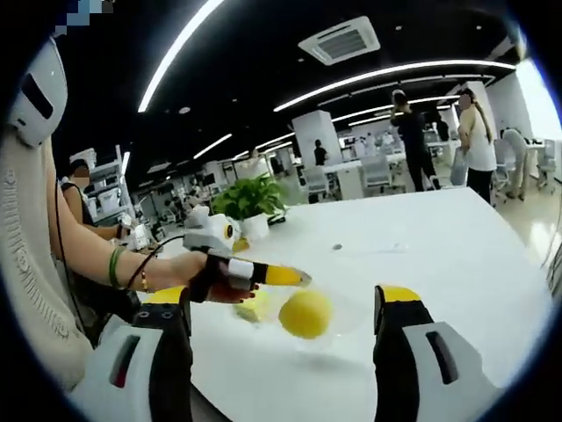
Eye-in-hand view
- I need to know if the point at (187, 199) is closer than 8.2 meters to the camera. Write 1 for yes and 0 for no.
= 1
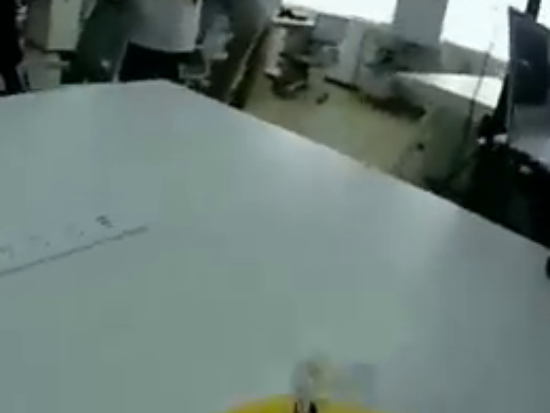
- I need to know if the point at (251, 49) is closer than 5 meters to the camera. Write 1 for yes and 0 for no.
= 1
